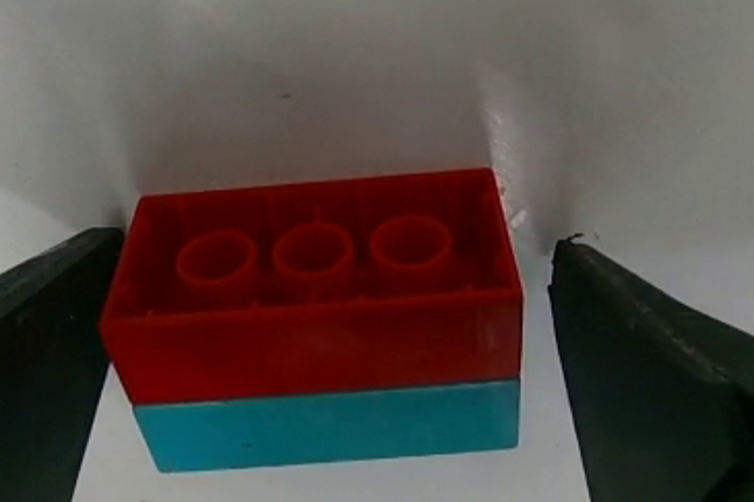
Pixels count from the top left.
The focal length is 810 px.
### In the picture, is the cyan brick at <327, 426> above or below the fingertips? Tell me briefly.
In the picture, the cyan brick at <327, 426> is below the fingertips.

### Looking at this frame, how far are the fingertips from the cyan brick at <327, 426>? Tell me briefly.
Roughly 31 millimeters.

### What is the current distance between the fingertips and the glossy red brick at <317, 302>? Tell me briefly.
Estimated at 25 millimeters.

